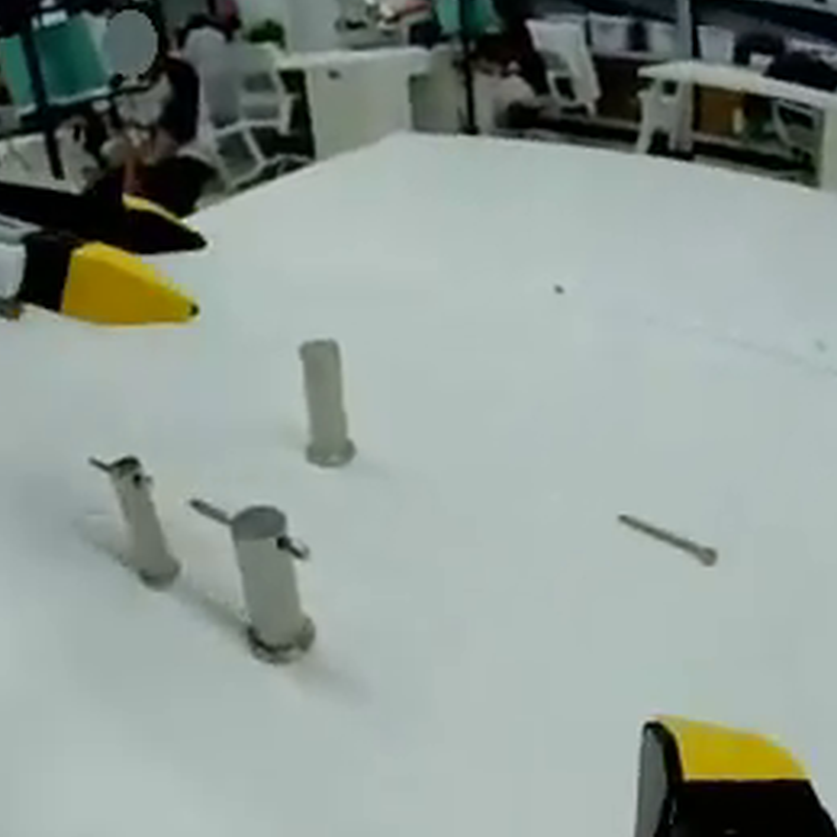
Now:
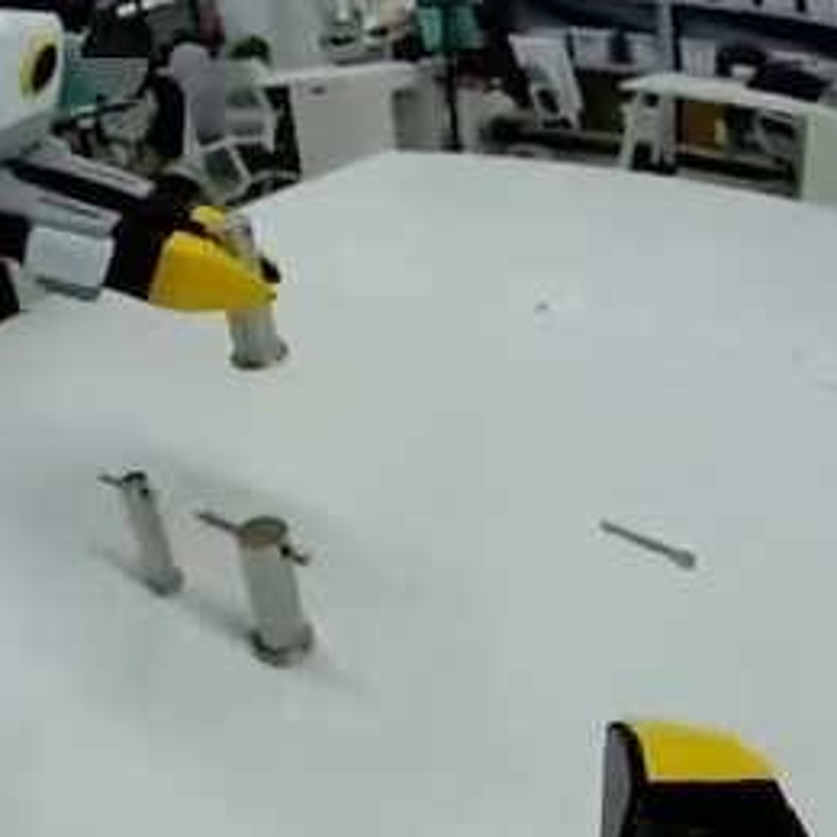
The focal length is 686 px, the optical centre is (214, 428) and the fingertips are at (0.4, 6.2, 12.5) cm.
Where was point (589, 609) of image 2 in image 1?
[604, 604]
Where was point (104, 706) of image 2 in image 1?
[91, 702]
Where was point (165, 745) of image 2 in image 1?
[154, 743]
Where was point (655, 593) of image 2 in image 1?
[673, 589]
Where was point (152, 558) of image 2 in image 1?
[146, 549]
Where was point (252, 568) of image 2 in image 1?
[247, 560]
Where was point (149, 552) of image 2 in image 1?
[142, 542]
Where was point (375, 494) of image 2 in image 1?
[381, 485]
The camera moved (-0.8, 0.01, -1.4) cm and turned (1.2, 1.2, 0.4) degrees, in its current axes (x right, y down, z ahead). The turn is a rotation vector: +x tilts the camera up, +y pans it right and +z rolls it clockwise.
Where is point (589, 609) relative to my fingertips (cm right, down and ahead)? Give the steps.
Same point in image 1: (604, 604)
Lens distortion: too large to triangulate
Depth by eye ≈ 25.8 cm
Right of the camera ≈ 16.2 cm
Down from the camera ≈ 7.8 cm
Offset = (right, down, depth) − fingertips = (16.2, 7.8, 25.8) − (0.4, 6.2, 12.5) = (15.8, 1.6, 13.3) cm
Between the fingers? no
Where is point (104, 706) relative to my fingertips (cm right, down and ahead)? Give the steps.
Same point in image 1: (91, 702)
Lens distortion: large, but it mostly cancels out here
With the camera's turn undone = (91, 702) rotated by (-1.2, -1.2, -0.4) degrees = (77, 721)
Disparity in x = 77 − 104 = -27 px
Pixels from centre = 77 − 214 = -137 px
Depth = (focal length × move right − pixels from centre × move ahead) / disparity = (686 × (-0.8) − (-137) × (-1.4)) / (-27) = (-548.8 − 191.8) / (-27) = -740.6 / (-27) = 27.4 cm
Right of the camera ≈ -4.7 cm
Down from the camera ≈ 11.9 cm
Offset = (right, down, depth) − fingertips = (-4.7, 11.9, 27.4) − (0.4, 6.2, 12.5) = (-5.1, 5.7, 14.9) cm
Between the fingers? no
